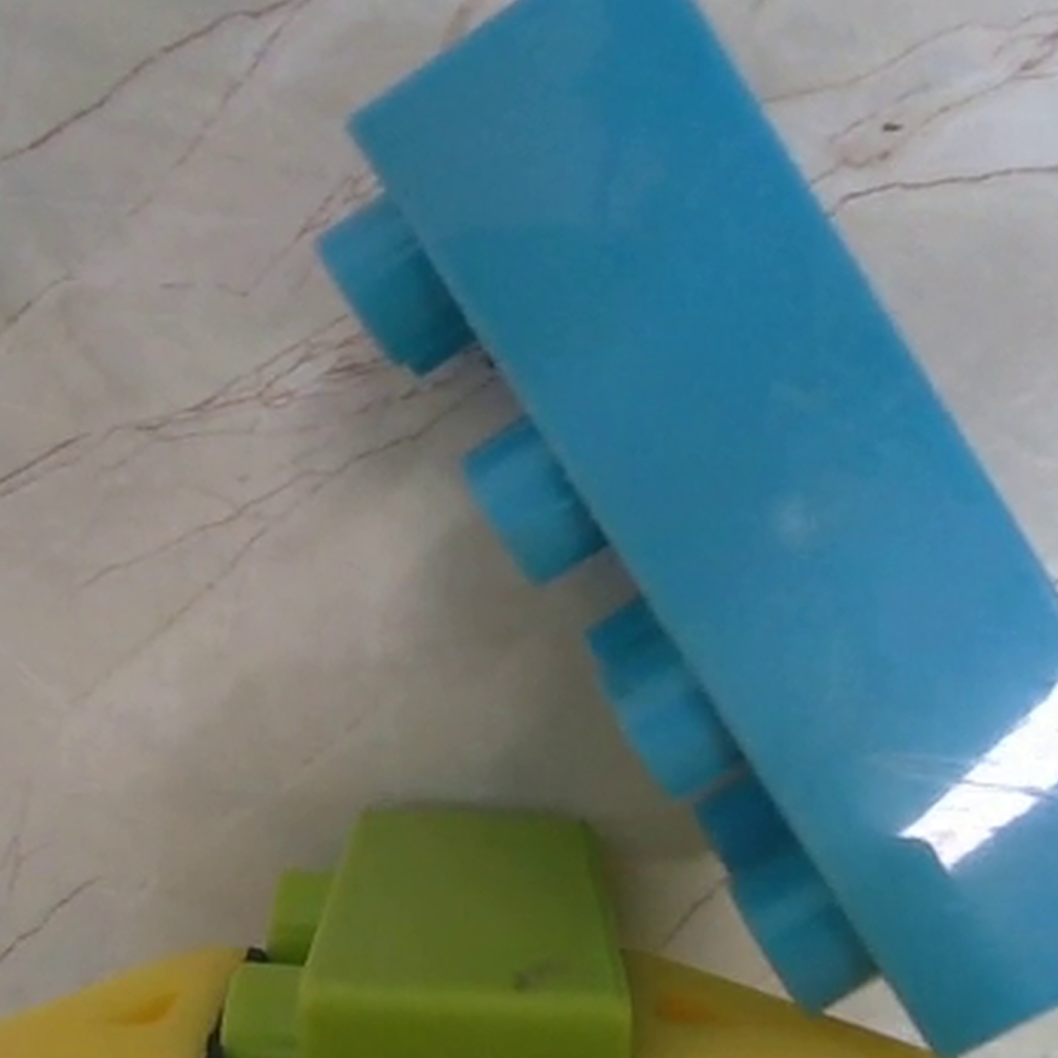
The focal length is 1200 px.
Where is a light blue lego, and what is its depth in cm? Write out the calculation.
Position in the image: (952, 818)
Edge pixels: (456, 48), (1055, 1000)
Apparent size = sqrt((1055 - 456)^2 + (1000 - 48)^2) = 1125 px
True size: about 6.2 cm
Depth = focal length * true size / apparent size = 1200 * 6.2 / 1125 = 6.6 cm
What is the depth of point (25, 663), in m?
0.103
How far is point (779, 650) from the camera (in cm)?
6.6
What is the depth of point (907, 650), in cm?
6.5
